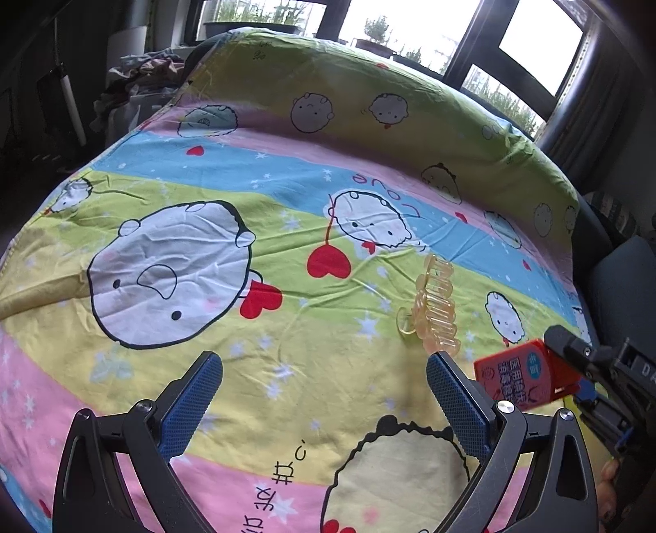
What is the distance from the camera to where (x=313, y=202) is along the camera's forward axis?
10.98 inches

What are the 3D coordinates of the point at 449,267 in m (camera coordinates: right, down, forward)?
(0.115, -0.013, 0.213)

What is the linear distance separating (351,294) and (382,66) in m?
0.458

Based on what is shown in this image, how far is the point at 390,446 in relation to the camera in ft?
0.483

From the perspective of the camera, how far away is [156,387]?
0.420 feet

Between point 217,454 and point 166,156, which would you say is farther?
point 166,156

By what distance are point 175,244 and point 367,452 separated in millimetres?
223

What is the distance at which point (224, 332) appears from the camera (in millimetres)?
168

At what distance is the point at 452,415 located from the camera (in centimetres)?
7.9

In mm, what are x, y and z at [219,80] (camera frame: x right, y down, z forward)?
(-196, -371, 327)

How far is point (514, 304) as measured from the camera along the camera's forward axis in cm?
28.0

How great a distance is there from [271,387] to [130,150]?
368 mm

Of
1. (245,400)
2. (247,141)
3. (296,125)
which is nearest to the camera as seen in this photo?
(245,400)

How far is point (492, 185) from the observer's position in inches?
16.86

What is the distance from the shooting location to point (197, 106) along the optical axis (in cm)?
32.1

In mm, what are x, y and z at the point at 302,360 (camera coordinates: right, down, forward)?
(-16, 57, 173)

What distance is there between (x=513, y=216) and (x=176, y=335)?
2.046 feet

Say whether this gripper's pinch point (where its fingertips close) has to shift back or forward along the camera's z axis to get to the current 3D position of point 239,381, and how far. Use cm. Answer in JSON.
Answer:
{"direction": "forward", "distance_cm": 2.1}

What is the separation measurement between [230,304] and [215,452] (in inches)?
4.30

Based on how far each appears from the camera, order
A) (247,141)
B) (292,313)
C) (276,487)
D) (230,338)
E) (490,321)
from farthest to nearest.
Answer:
(247,141)
(490,321)
(292,313)
(230,338)
(276,487)

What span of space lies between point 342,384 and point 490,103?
1408mm

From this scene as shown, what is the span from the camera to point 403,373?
0.184 m

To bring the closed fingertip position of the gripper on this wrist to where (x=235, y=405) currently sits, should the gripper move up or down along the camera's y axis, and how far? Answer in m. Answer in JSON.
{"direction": "down", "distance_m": 0.045}

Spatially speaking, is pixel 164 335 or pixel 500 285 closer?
pixel 164 335

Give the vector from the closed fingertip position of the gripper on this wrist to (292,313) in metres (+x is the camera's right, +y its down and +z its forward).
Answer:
(-0.025, -0.009, 0.063)

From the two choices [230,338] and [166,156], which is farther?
[166,156]

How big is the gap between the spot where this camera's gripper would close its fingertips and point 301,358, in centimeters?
5.1
